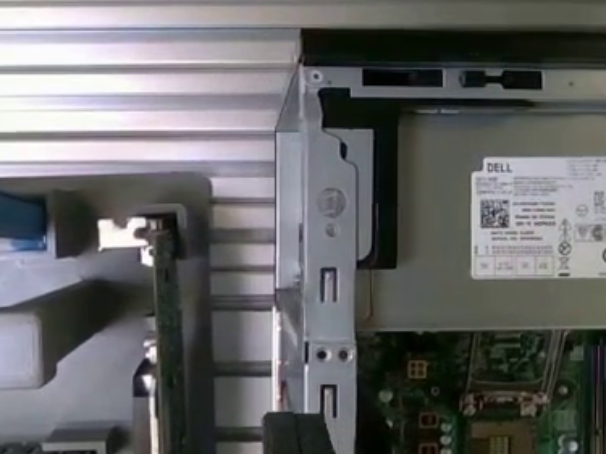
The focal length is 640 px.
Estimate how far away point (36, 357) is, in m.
0.234
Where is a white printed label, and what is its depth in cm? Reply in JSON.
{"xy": [551, 217], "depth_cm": 22.3}
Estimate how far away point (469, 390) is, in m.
0.366
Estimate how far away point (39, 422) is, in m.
0.371
